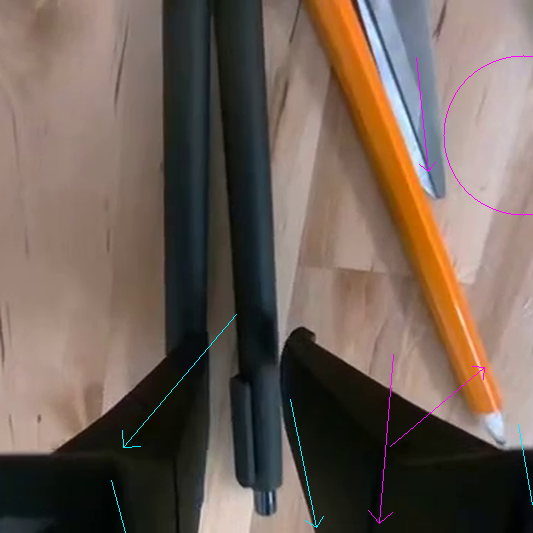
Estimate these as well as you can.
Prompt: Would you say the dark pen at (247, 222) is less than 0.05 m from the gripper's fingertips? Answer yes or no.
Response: yes

